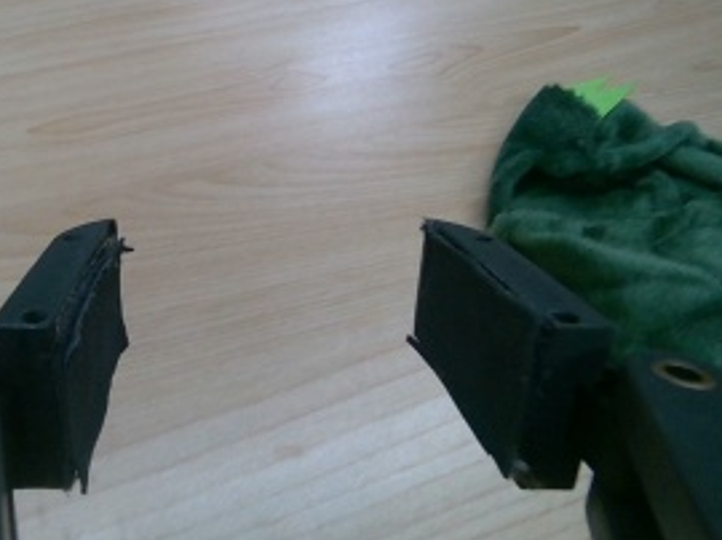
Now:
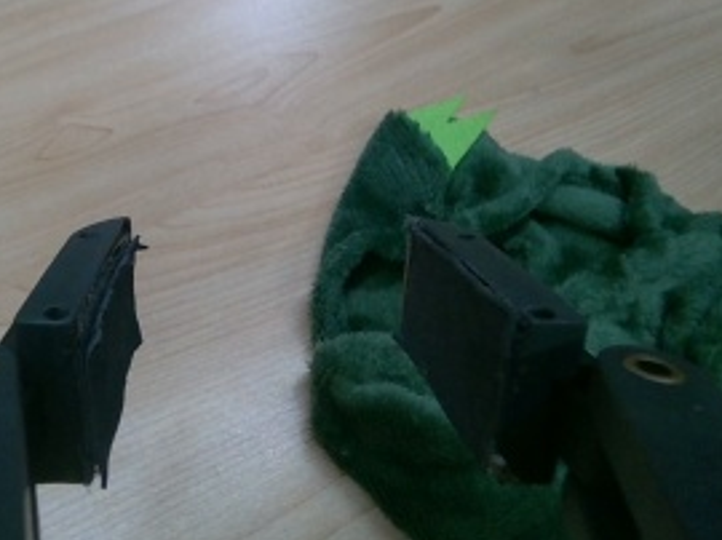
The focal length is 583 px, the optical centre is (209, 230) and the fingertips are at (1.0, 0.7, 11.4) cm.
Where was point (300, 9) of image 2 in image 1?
[457, 18]
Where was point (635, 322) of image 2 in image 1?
out of view
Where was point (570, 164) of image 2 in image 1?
[691, 133]
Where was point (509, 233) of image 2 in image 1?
[640, 173]
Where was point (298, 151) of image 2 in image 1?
[469, 108]
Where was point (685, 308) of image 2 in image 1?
out of view
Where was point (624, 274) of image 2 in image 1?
out of view
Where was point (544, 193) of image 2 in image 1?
[671, 146]
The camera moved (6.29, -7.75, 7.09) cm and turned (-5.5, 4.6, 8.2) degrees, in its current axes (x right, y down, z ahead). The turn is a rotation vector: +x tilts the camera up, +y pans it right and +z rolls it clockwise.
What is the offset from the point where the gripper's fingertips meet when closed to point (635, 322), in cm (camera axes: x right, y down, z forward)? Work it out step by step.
In image 1: out of view, so can't triangulate
Depth by eye ≈ 17.2 cm
Right of the camera = (x − centre x) × depth / focal length = (635 − 209) × 17.2 / 583 = 12.6 cm
Down from the camera = (y − centre y) × depth / focal length = (322 − 230) × 17.2 / 583 = 2.7 cm
From the fingertips = (right, down, depth) − fingertips = (12.6, 2.7, 17.2) − (1.0, 0.7, 11.4) = (11.6, 2.0, 5.8) cm
If I closed now, would that point be between the fingertips? no
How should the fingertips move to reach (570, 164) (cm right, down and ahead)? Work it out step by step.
In image 1: (691, 133)
Lens distortion: small
With the camera's turn undone = (691, 133) rotated by (5.5, -4.6, -8.2) degrees = (606, 19)
Disparity in y = 19 − 164 = -145 px
Pixels from centre = 19 − 230 = -211 px
Depth = (focal length × move down − pixels from centre × move ahead) / disparity = (583 × (-7.75) − (-211) × 7.09) / (-145) = (-4518.25 − (-1495.99)) / (-145) = -3022.26 / (-145) = 20.8 cm
Right of the camera = (x − centre x) × depth / focal length = (570 − 209) × 20.8 / 583 = 12.9 cm
Down from the camera = (y − centre y) × depth / focal length = (164 − 230) × 20.8 / 583 = -2.4 cm
From the fingertips = (right, down, depth) − fingertips = (12.9, -2.4, 20.8) − (1.0, 0.7, 11.4) = (11.9, -3.1, 9.4) cm
If I closed now, would that point be between the fingertips? no
